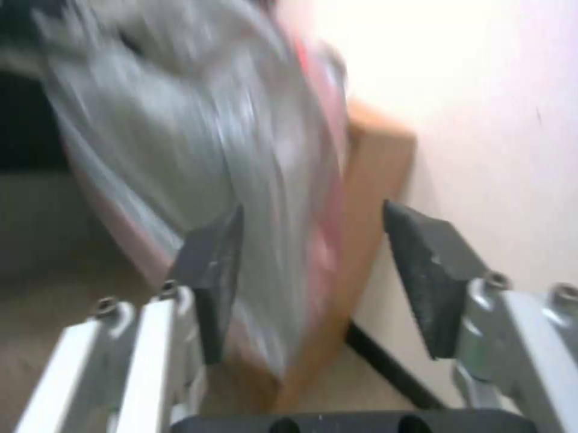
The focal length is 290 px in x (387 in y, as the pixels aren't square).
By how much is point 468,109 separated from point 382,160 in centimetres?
22.3

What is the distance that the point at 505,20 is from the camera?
20.21 inches

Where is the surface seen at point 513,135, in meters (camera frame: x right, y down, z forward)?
(0.405, -0.108, 0.522)

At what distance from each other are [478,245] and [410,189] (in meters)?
0.156

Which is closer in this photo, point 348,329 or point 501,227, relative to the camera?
point 501,227

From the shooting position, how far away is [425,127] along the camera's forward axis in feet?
2.013

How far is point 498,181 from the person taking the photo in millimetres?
545

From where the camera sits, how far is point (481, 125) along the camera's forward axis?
0.552 meters

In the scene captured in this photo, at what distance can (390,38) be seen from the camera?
25.13 inches

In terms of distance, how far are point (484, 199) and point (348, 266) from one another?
0.924 ft

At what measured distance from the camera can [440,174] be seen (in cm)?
60.8

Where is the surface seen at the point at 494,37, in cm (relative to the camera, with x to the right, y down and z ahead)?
(37.3, -24.2, 52.6)

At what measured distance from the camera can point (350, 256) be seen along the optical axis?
556 millimetres

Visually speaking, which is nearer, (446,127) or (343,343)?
(446,127)

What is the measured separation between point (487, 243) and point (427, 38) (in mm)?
335

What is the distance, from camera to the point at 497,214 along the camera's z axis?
55.4 cm

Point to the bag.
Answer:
[211,139]
